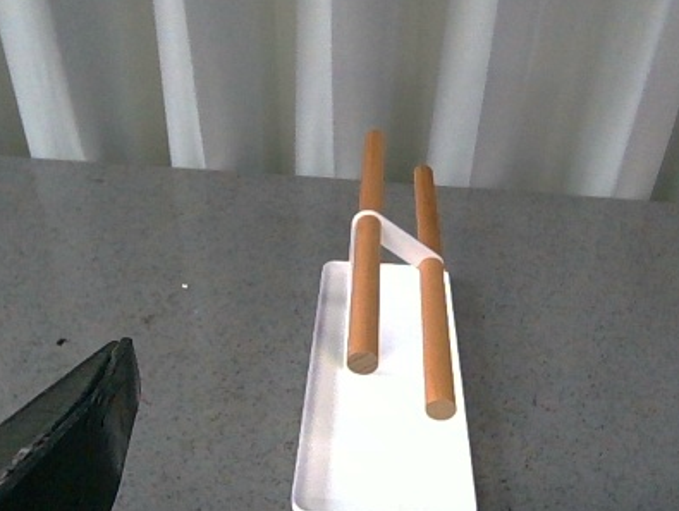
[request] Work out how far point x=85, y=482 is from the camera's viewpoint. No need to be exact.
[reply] Looks like 8 centimetres.
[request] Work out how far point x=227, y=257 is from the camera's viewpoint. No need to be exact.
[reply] Looks like 61 centimetres.
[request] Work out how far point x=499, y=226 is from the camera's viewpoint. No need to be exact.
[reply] Looks like 67 centimetres.
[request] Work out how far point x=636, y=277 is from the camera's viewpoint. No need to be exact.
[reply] Looks like 61 centimetres.
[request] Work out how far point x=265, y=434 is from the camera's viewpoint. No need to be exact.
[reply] Looks like 44 centimetres.
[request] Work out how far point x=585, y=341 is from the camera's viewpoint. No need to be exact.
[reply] Looks like 53 centimetres.
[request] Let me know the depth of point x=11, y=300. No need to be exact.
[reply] Looks like 55 centimetres.
